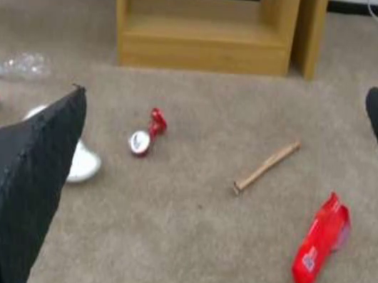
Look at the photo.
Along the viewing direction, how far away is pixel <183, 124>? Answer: 944 millimetres from the camera.
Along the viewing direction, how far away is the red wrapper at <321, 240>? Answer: 662 millimetres from the camera.
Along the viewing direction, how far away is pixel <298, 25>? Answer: 1217 millimetres from the camera.
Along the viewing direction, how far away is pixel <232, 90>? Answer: 1095 millimetres from the camera.
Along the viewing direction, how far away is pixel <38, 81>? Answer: 1025 millimetres from the camera.
